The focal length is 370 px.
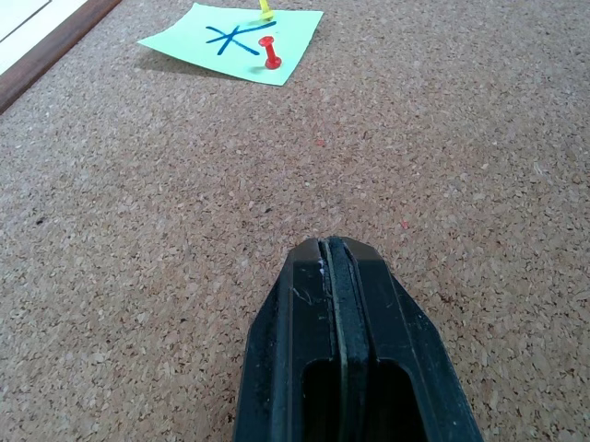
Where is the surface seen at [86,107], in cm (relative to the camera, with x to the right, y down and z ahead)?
(-9.3, -5.2, 16.2)

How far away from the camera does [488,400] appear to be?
0.281 ft

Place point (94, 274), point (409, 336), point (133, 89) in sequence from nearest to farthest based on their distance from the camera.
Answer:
1. point (409, 336)
2. point (94, 274)
3. point (133, 89)

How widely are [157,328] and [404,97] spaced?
0.126 metres

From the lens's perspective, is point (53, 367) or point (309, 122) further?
point (309, 122)

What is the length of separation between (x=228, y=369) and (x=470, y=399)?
0.060 metres

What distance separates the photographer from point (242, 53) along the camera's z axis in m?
0.175

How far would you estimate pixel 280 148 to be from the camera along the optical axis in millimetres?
138

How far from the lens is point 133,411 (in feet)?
0.298

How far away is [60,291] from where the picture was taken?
4.39 inches

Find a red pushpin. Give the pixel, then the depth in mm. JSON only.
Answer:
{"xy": [269, 52], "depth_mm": 162}

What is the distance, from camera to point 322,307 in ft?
0.221

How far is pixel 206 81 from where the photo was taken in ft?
0.544

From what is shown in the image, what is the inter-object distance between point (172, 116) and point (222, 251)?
0.073m

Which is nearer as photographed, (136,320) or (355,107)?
(136,320)

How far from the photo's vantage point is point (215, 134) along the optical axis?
5.71 inches

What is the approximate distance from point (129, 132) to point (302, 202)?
0.270 ft

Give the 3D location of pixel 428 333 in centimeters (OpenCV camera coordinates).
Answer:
(2.4, 2.0, 6.6)
